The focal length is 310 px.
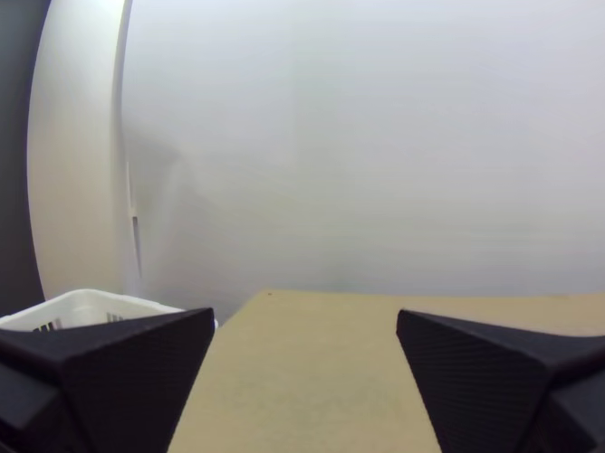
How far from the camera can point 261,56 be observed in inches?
23.45

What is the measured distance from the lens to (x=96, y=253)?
2.506ft

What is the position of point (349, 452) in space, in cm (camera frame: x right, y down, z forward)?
(3.8, 18.4, 20.4)

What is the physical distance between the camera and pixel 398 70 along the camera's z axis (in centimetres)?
54.6

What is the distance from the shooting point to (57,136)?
746 millimetres

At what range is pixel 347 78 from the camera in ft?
1.872

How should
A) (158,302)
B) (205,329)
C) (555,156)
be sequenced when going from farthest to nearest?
(158,302)
(555,156)
(205,329)

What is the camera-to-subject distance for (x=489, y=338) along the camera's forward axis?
60mm

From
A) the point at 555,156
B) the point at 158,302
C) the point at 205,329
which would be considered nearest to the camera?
the point at 205,329

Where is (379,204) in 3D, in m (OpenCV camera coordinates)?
(0.153, -0.044, 0.606)

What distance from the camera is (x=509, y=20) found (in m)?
0.456

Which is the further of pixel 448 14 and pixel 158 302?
pixel 158 302

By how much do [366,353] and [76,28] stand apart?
1.220m

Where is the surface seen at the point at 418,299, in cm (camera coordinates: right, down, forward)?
(20.6, 12.8, 51.4)

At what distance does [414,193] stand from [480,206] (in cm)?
14.3

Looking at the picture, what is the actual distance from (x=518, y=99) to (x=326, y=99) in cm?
40.8

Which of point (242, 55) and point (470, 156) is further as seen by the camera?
point (242, 55)

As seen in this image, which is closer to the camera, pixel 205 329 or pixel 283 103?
pixel 205 329

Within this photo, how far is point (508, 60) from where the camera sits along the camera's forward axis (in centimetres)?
48.0

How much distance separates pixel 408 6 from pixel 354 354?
660 mm

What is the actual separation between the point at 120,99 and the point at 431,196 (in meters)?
0.807

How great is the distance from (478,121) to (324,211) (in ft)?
1.213

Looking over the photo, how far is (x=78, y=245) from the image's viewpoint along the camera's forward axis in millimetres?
782
